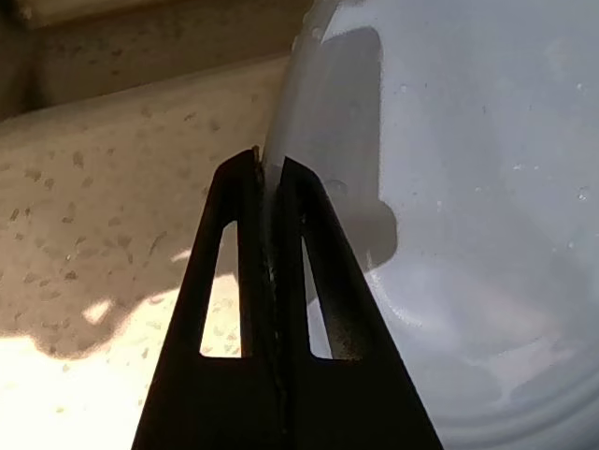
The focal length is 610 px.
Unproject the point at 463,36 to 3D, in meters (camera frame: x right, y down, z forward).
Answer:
(0.038, -0.045, 0.150)

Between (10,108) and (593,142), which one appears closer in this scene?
(10,108)

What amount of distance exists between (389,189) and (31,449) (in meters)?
0.12

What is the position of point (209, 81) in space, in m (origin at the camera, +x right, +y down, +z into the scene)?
(-0.023, -0.037, 0.154)

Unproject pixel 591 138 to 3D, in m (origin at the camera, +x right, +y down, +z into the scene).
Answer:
(0.081, -0.024, 0.185)

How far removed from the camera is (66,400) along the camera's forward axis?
16.1 centimetres

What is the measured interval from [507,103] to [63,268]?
0.12 meters

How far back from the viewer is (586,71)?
0.17 m

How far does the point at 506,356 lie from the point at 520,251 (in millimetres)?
34

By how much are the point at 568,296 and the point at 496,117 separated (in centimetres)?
7.0

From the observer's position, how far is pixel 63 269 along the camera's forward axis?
15.0 centimetres

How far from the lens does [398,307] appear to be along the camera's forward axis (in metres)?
0.17

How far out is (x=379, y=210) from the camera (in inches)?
6.26

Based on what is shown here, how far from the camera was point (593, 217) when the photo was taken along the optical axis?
198mm

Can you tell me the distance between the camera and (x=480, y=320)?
0.19 meters

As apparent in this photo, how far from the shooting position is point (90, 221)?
149 mm

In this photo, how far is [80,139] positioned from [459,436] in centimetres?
14.2

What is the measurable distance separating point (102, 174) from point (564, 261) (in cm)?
14.0

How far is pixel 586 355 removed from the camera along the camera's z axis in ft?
0.70

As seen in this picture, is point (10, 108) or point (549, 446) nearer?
point (10, 108)
